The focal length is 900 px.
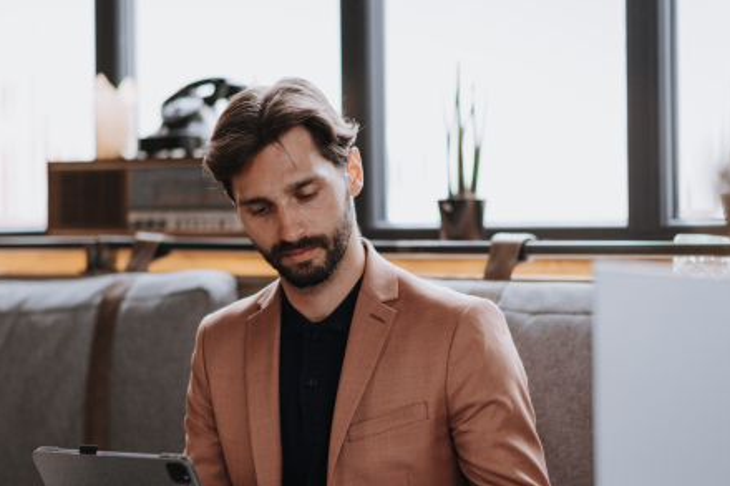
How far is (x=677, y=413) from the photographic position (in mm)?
391

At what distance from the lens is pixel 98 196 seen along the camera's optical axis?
303cm

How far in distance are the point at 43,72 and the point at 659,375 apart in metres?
3.53

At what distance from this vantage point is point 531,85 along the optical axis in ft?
8.98

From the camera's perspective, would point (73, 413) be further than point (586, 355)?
Yes

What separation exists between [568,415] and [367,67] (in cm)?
150

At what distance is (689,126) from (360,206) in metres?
1.06

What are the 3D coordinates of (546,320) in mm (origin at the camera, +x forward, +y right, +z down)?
(1963, 397, 171)

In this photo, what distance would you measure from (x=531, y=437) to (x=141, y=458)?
0.67 metres

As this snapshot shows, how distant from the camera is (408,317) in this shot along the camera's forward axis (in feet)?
5.24

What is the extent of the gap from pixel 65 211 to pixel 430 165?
128 centimetres

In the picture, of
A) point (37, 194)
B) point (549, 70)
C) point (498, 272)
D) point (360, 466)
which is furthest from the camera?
point (37, 194)

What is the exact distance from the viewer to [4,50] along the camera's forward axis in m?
3.64

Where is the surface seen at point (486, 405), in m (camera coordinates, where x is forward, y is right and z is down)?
(1.49, 0.20, 0.27)

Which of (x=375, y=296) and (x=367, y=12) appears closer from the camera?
(x=375, y=296)

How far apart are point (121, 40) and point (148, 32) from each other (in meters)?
0.11

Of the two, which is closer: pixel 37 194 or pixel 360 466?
pixel 360 466

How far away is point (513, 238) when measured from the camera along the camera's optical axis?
230cm

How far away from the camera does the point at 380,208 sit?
301 centimetres

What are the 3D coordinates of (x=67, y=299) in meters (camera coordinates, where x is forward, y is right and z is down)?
(2.54, -0.85, 0.16)

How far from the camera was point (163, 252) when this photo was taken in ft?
9.14

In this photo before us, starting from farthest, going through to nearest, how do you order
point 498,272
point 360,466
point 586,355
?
point 498,272 > point 586,355 > point 360,466

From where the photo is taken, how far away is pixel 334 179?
1.66m
